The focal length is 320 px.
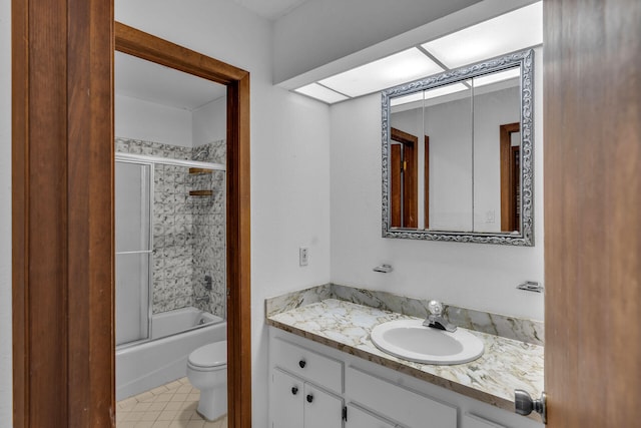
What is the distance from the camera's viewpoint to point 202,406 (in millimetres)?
2160

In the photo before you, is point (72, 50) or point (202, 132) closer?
point (72, 50)

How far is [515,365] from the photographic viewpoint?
3.89ft

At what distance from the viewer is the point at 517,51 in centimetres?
142

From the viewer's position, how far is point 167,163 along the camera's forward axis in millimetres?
2643

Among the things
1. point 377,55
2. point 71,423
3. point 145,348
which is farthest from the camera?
point 145,348

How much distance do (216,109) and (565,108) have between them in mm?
2948

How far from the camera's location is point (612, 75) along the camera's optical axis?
1.00ft

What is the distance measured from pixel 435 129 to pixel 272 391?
1664 millimetres

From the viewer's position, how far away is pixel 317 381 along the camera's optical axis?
1.52 m

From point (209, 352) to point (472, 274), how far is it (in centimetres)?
186

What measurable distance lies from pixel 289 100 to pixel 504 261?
144 cm

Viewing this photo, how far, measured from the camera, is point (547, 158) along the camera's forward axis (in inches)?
23.7

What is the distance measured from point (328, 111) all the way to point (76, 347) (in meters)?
2.02

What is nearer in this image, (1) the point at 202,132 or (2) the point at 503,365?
(2) the point at 503,365

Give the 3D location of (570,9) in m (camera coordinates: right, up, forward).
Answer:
(0.34, 0.27, 0.43)

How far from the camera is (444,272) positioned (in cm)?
167

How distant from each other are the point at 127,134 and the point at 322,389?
2656 mm

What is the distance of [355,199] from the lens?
2.04 meters

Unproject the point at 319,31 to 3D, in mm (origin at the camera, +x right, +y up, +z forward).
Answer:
(-3, 924, 1622)

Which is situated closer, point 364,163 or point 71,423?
point 71,423

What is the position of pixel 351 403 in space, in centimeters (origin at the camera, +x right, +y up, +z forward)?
(13, -82, 139)

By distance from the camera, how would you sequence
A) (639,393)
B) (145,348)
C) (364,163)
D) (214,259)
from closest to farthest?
(639,393) → (364,163) → (145,348) → (214,259)
